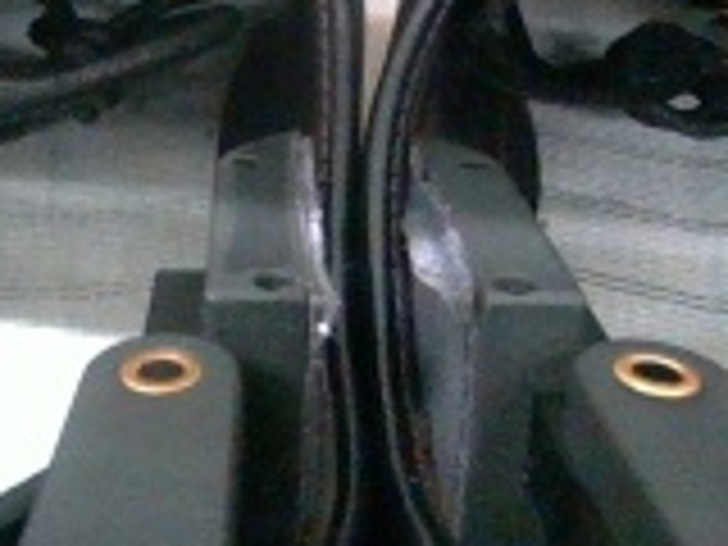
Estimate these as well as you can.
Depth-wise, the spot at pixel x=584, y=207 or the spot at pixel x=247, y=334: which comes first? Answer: the spot at pixel x=247, y=334
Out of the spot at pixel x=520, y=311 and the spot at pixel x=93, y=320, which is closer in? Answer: the spot at pixel x=520, y=311
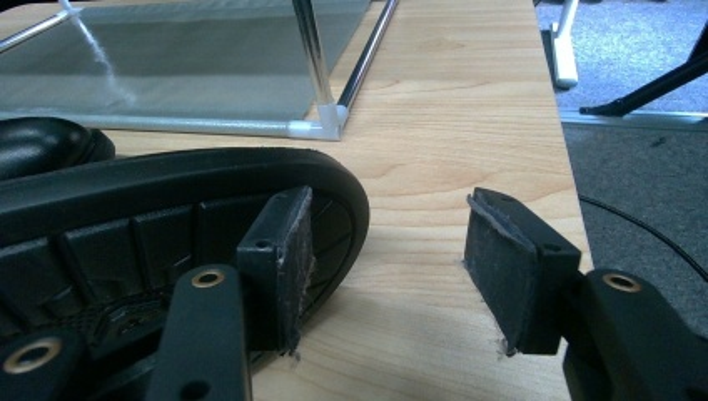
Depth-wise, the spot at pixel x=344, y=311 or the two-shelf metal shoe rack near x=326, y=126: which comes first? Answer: the spot at pixel x=344, y=311
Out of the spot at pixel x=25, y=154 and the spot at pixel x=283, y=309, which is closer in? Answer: the spot at pixel x=283, y=309
